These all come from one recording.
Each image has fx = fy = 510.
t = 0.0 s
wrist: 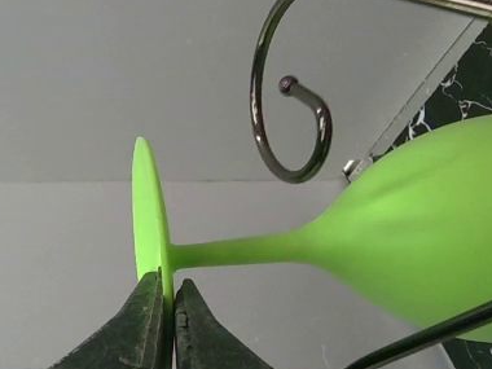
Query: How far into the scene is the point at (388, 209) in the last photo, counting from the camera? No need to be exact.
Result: ~0.15 metres
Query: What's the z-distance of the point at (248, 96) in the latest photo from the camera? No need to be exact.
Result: ~0.53 metres
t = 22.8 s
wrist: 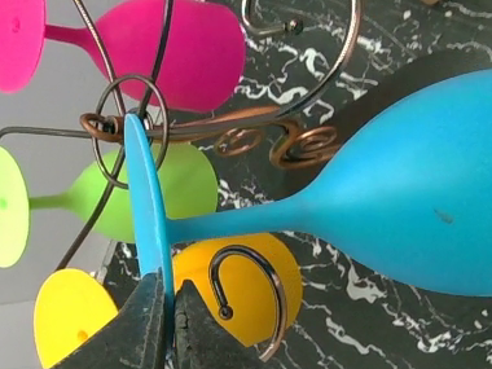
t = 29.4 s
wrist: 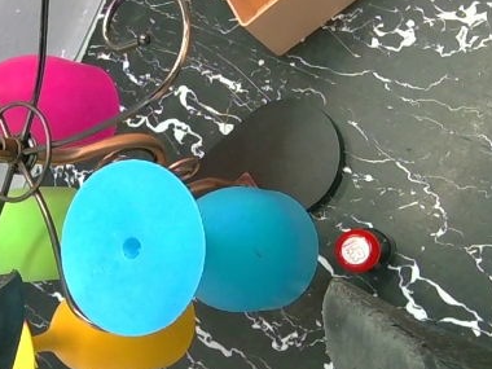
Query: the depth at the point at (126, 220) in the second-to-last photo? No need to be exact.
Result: ~0.36 metres
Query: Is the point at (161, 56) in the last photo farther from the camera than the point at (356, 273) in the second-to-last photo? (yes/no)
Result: Yes
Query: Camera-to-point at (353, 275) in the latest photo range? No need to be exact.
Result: ~0.50 metres
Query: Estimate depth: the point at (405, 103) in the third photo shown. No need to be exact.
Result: ~0.50 metres
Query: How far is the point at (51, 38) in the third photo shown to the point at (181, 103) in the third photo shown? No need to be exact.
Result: ~0.22 metres
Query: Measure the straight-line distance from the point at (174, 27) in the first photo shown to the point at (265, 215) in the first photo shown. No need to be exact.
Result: ~0.25 metres
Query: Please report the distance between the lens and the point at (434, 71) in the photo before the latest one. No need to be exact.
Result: ~0.48 metres
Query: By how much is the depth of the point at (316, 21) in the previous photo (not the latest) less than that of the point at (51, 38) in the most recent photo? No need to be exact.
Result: 0.11 metres
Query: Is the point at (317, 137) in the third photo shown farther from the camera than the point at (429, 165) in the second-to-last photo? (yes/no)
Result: Yes
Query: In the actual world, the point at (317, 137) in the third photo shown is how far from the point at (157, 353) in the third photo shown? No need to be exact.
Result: ~0.27 metres
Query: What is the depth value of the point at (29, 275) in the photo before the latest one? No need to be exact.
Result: ~0.70 metres
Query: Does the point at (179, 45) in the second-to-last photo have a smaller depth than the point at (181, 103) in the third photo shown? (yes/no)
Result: Yes
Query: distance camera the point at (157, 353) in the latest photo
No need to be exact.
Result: ~0.35 metres
